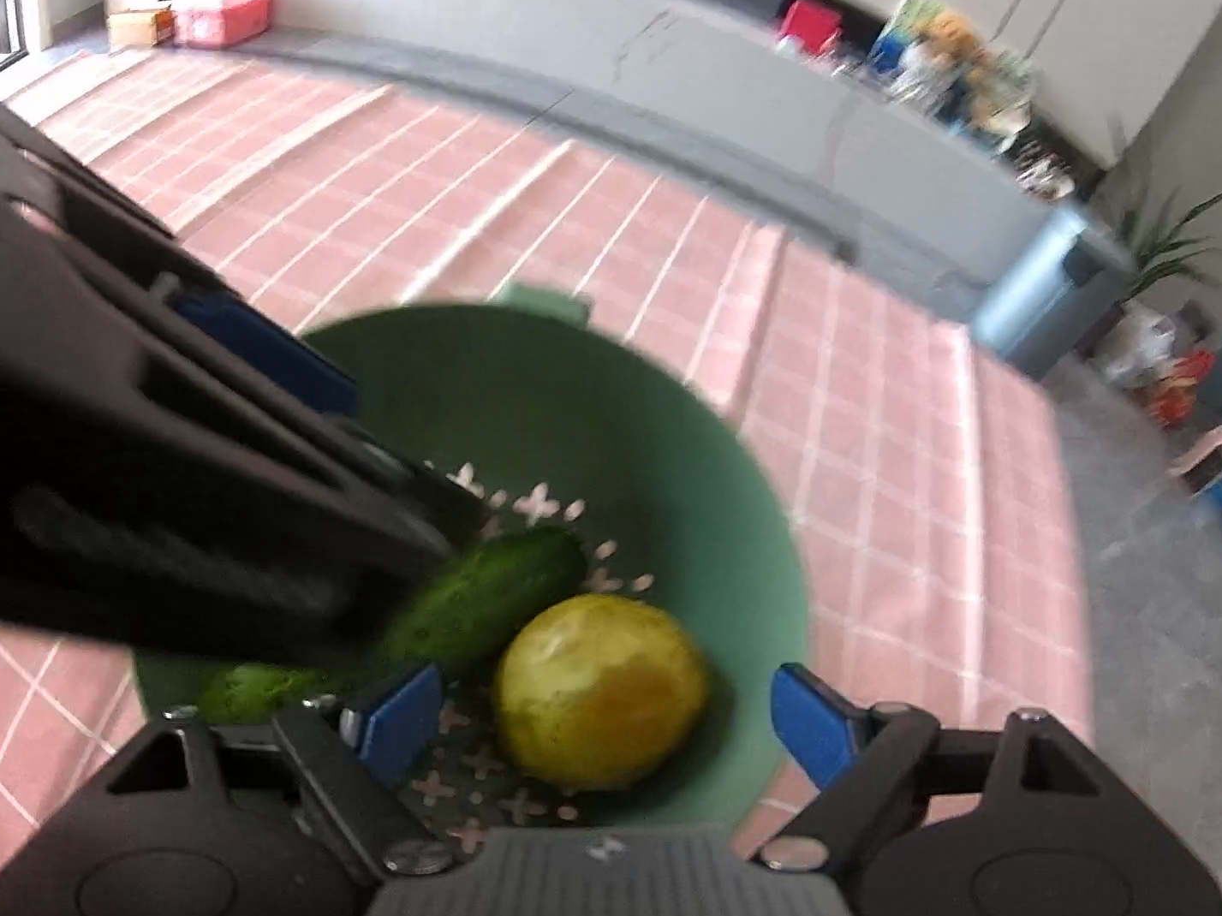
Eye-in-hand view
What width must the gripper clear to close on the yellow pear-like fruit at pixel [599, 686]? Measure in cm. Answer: About 6.5 centimetres across.
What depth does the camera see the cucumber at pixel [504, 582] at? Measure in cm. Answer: Roughly 20.4 centimetres.
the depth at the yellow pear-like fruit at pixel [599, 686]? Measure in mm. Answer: Roughly 175 millimetres from the viewpoint.
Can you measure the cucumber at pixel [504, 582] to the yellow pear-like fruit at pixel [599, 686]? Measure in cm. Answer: Just about 5.0 centimetres.
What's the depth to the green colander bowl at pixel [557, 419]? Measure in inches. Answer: 9.5 inches.
